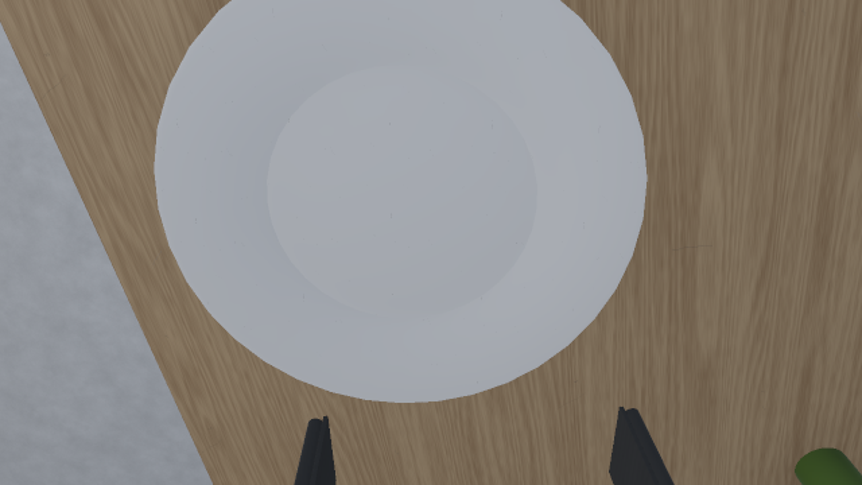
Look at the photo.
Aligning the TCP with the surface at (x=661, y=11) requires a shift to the right.
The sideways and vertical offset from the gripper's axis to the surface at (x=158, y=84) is 148mm left and 41mm up.
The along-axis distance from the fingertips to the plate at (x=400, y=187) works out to 204mm.
